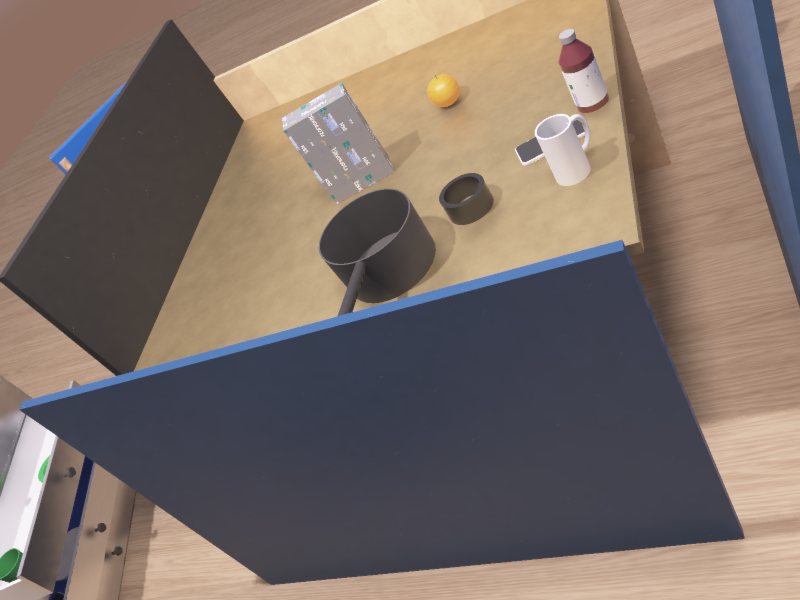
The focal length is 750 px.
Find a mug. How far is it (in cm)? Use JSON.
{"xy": [564, 148], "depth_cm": 134.1}
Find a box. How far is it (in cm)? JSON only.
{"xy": [338, 144], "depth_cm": 166.1}
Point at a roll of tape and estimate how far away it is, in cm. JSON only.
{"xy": [463, 191], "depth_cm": 152.0}
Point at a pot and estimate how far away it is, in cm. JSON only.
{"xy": [369, 235], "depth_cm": 155.9}
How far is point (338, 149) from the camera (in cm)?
166.8
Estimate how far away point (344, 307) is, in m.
1.251
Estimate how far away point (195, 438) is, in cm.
145.6
